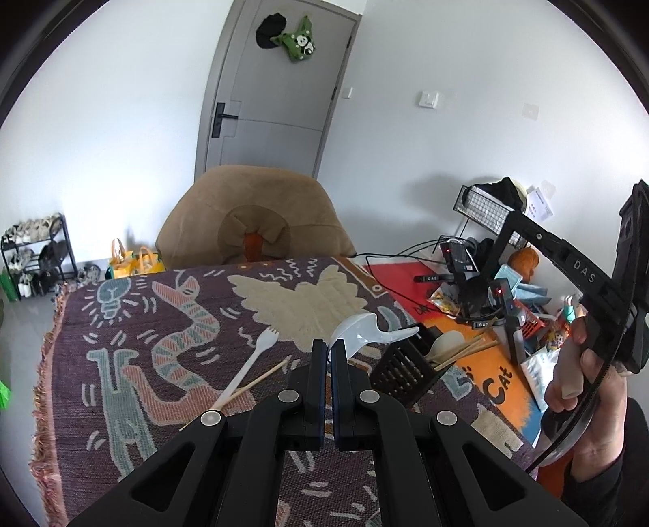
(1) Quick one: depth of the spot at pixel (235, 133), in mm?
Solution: 1274
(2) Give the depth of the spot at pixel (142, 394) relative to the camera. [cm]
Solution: 23.5
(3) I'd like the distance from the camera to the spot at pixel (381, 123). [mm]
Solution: 1112
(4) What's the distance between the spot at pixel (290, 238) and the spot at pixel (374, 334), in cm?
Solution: 57.4
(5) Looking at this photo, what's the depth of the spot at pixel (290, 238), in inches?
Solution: 27.3
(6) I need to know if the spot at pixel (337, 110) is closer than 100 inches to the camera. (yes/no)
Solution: Yes.
